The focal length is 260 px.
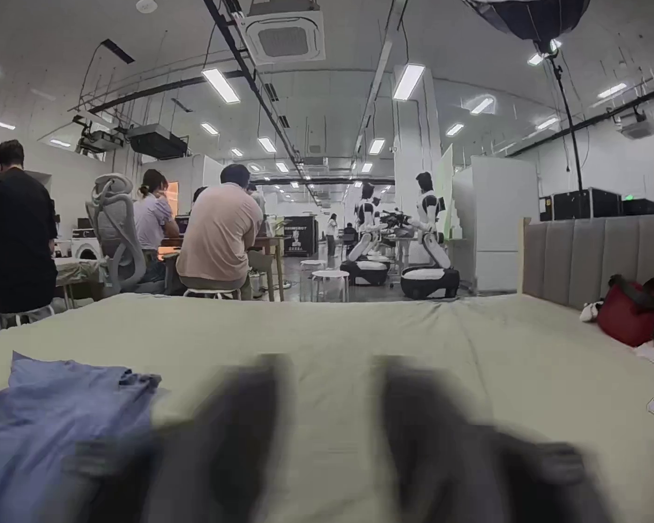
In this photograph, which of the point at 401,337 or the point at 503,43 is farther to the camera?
the point at 503,43

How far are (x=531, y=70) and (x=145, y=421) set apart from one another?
8.091m

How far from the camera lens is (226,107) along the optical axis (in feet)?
19.688

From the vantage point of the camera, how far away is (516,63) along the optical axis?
3968 millimetres

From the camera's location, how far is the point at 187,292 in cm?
140.9

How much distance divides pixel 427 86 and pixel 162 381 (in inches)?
286.38

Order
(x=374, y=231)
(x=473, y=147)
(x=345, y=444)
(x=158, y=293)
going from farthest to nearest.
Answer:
(x=473, y=147), (x=374, y=231), (x=158, y=293), (x=345, y=444)

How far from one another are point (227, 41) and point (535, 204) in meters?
4.775

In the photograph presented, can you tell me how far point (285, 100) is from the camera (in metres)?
6.519

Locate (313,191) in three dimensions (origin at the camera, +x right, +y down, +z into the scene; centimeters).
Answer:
(-39.3, -211.2, 774.6)

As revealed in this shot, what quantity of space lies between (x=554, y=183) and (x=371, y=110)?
540.9 cm

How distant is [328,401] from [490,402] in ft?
0.913

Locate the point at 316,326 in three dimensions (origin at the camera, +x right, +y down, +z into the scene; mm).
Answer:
(-33, 202, 801)

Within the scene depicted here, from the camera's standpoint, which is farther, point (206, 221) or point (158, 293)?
point (158, 293)

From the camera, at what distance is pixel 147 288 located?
149.2 centimetres

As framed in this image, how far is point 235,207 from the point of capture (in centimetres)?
146.3

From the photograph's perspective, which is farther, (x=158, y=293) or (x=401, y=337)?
(x=158, y=293)

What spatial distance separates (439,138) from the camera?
5497 mm

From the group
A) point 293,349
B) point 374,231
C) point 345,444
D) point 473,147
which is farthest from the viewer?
point 473,147

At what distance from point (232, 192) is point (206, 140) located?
685.2cm

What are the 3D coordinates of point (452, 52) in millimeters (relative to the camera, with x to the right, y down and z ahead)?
(2822, -4654, 4256)

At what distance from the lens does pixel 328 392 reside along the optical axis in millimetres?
435

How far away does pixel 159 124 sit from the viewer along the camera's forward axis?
5.037m
